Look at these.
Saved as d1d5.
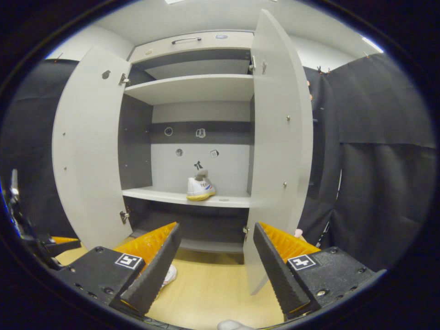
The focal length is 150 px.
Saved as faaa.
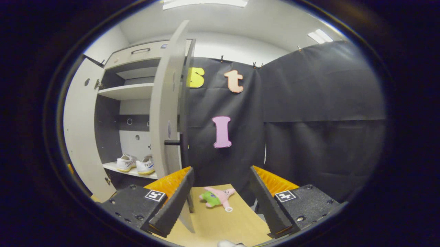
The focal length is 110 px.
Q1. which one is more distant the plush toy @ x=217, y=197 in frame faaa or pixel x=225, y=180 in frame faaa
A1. In terms of distance to the camera, between the plush toy @ x=217, y=197 in frame faaa and pixel x=225, y=180 in frame faaa the larger belongs to pixel x=225, y=180 in frame faaa.

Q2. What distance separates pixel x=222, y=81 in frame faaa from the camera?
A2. The distance between the lens and pixel x=222, y=81 in frame faaa is 0.973m.

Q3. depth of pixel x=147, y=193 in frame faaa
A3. The range from the camera to pixel x=147, y=193 in frame faaa is 0.060m.

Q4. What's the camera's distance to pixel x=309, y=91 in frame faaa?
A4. Pixel x=309, y=91 in frame faaa has a depth from the camera of 0.546m.

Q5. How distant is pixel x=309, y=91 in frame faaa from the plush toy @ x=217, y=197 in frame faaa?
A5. The distance from the plush toy @ x=217, y=197 in frame faaa to pixel x=309, y=91 in frame faaa is 1.022m.

